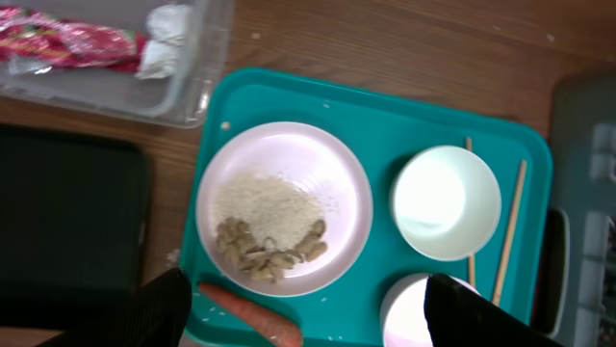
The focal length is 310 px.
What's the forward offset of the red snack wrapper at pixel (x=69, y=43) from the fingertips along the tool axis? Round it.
0.25 metres
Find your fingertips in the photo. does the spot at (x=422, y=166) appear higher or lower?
higher
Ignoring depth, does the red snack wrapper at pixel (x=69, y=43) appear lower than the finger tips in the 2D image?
no
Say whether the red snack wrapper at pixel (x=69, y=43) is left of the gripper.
yes
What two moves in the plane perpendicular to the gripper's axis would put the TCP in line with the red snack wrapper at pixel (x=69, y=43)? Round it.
left: 0.23 metres / up: 0.05 metres
